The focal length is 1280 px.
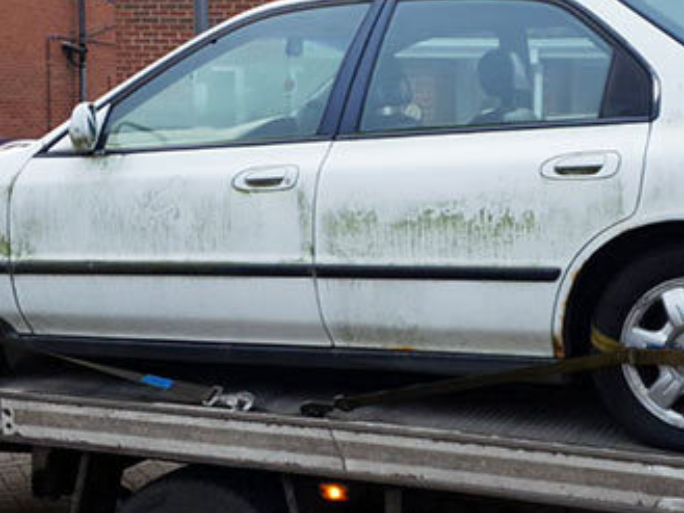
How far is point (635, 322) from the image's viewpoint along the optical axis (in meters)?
3.51

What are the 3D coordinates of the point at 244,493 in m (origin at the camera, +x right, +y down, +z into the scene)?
(-0.30, 0.75, 4.11)

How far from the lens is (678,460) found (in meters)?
3.26

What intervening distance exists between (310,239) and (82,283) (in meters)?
0.94

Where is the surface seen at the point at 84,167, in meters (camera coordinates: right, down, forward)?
(-0.89, -0.31, 4.57)

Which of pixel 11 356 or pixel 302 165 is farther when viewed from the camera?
pixel 11 356

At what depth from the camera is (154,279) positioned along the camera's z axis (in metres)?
4.36

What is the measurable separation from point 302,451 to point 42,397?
100 centimetres

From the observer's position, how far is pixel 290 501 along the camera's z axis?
403 cm

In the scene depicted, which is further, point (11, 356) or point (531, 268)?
point (11, 356)

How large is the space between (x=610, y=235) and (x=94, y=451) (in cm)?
193

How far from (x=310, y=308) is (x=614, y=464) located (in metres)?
1.15

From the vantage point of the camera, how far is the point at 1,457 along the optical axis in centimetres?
724

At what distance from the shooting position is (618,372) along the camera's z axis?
3.53 meters

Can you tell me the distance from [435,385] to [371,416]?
0.82ft

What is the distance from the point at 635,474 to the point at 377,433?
2.61 feet

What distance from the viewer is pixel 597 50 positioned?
3.75 metres

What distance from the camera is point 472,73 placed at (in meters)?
3.97

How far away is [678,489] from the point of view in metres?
3.25

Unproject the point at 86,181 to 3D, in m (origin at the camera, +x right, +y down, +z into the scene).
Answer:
(-0.87, -0.26, 4.53)

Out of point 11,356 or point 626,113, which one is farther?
point 11,356
